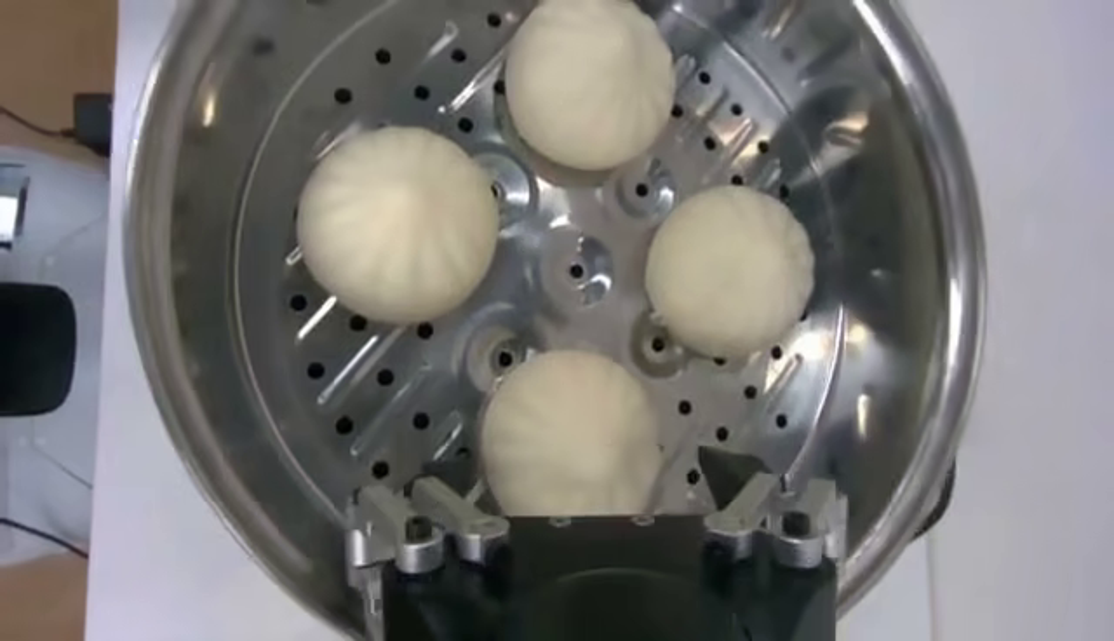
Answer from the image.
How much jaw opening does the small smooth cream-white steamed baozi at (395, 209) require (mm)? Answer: About 73 mm
